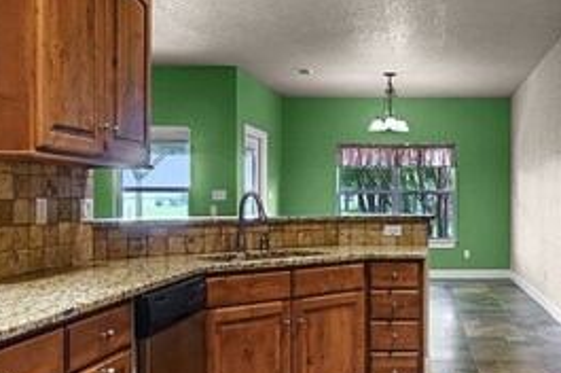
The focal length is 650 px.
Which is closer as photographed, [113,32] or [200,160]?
[113,32]

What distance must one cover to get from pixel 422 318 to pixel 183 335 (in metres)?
1.52

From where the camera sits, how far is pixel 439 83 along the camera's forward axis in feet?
27.6

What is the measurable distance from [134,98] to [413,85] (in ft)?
19.6

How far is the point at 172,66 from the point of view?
7859 mm

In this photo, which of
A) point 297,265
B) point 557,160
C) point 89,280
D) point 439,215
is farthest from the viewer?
point 439,215

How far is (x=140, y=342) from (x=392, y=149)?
294 inches

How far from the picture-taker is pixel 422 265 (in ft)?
12.4

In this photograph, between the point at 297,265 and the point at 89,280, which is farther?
the point at 297,265

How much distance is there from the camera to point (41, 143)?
2.51 meters

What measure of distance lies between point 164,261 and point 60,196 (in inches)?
22.4

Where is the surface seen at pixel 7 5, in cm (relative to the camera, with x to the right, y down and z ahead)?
(-89, -61, 251)

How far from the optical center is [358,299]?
3.67m

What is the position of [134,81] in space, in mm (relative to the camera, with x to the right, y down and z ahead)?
(-635, -477, 3240)

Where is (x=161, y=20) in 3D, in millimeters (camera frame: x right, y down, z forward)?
(-949, -1411, 5986)

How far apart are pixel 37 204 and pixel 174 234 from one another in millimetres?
930

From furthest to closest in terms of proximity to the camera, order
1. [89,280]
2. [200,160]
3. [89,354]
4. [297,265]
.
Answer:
[200,160] > [297,265] > [89,280] > [89,354]

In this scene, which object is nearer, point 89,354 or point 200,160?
point 89,354

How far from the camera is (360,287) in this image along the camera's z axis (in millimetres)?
3687

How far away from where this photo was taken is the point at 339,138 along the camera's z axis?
9751 millimetres

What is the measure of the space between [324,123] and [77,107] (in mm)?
7219

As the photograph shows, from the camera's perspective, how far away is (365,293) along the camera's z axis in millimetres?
3717

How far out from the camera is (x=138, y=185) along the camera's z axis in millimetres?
8157
